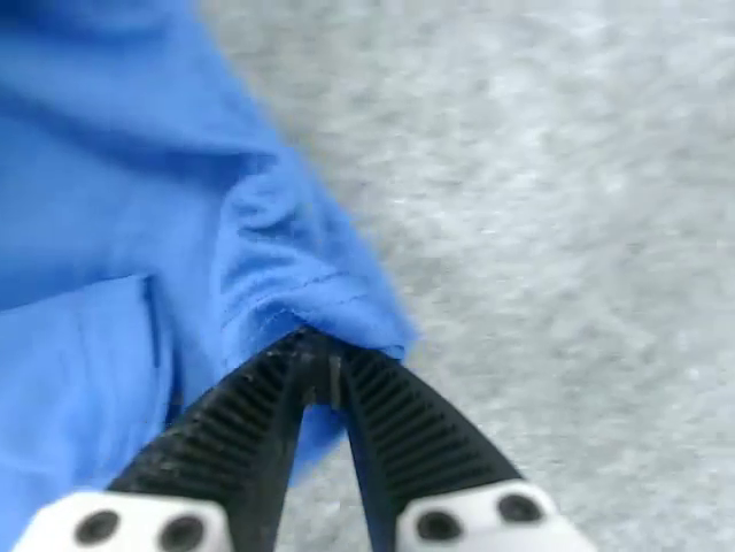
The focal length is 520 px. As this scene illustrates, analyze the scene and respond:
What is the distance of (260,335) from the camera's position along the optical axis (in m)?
0.138

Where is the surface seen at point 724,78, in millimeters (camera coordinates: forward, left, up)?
(141, -99, 52)

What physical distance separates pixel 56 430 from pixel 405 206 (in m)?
0.115

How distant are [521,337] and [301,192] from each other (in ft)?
0.273

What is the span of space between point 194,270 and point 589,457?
0.474ft

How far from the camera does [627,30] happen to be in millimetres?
136

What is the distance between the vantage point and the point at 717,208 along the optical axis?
0.154m

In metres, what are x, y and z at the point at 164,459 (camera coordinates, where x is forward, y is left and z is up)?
(0.087, 0.032, -0.031)

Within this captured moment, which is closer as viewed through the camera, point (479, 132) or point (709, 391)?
point (479, 132)

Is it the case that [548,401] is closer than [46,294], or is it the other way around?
[46,294]

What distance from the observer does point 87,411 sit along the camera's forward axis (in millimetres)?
144

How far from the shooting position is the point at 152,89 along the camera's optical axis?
12.9 centimetres

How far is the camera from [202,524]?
7.3cm

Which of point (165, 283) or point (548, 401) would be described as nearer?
point (165, 283)

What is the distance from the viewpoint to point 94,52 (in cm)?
12.6

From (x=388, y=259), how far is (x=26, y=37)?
4.19 inches

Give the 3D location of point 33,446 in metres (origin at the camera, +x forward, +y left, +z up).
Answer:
(0.144, 0.090, -0.049)

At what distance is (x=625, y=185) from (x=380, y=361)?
90 millimetres

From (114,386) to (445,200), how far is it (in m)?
0.105

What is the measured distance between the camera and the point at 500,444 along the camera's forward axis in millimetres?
176

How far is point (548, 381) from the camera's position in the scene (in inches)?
6.68
